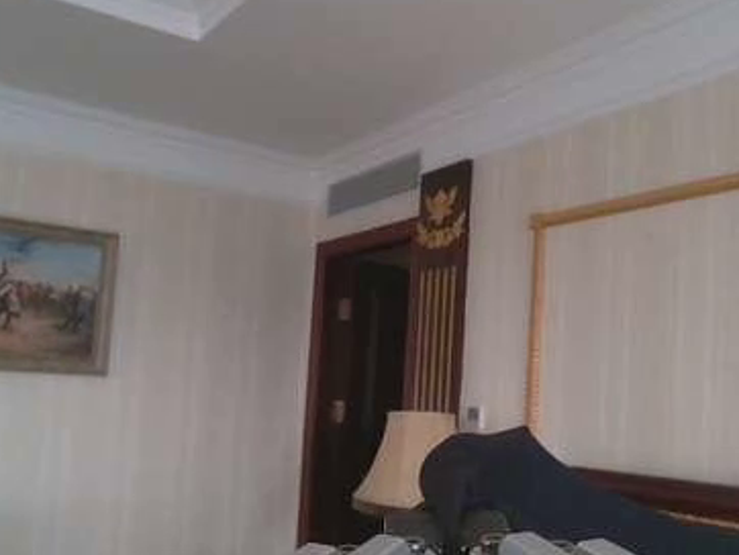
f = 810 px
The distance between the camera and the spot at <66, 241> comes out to 334cm.
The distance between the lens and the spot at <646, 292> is 225cm.
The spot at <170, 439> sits 349cm from the camera.
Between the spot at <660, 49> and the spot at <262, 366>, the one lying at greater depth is the spot at <262, 366>.
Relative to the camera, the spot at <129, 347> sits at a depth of 344cm.
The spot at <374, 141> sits 353cm from the camera.
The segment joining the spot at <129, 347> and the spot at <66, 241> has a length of 51cm.
